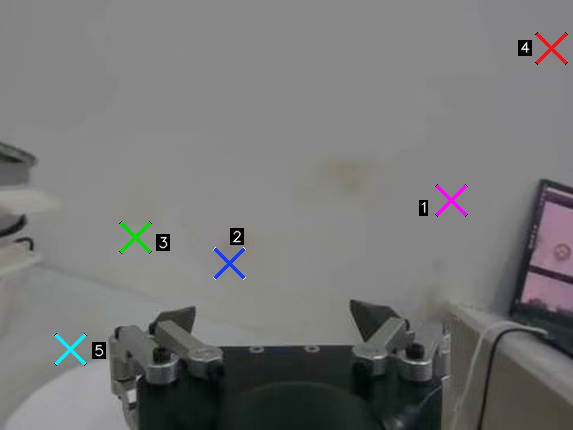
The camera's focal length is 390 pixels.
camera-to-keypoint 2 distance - 689 mm
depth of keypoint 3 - 669 mm
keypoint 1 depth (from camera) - 710 mm
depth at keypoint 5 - 460 mm
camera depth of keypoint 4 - 695 mm
